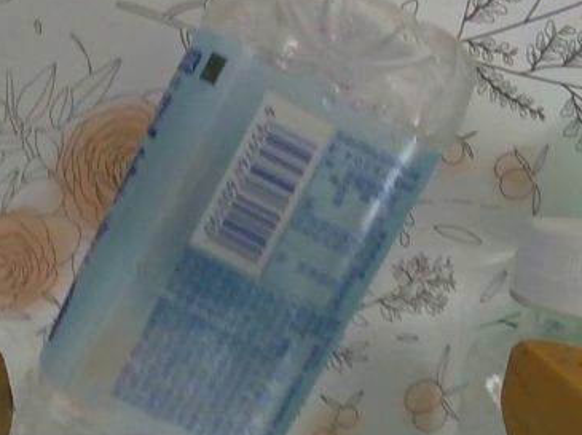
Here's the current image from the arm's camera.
Give me the width of the blue label near (x=267, y=198), please. A rough figure will do.
Answer:
0.05 m
Next, the distance between the bottle near (x=311, y=104) and the blue label near (x=267, y=198). A rough figure will do.
Answer:
0.02 m
What is the true length of the blue label near (x=267, y=198), not its size in pixels? A rough figure will do.
Answer:
0.08 m
